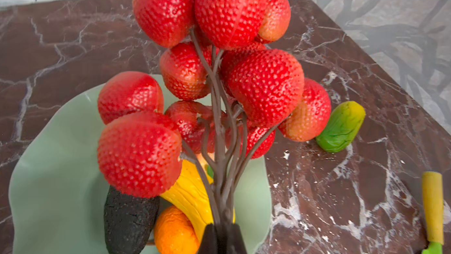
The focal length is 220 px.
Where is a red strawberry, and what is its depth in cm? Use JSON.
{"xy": [131, 93], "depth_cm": 11.5}
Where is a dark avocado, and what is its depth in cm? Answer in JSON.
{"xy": [131, 213], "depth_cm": 19.7}
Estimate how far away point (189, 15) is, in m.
0.109
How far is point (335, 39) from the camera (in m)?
0.550
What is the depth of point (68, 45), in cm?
31.9
